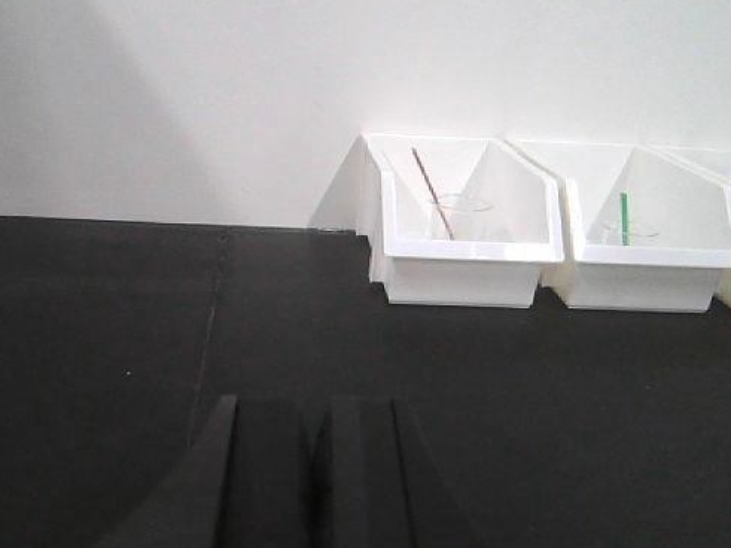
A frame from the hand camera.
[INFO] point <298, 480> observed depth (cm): 9.4
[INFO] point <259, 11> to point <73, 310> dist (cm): 35.3
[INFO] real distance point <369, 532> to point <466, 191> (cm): 74.0
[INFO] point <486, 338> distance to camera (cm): 58.9
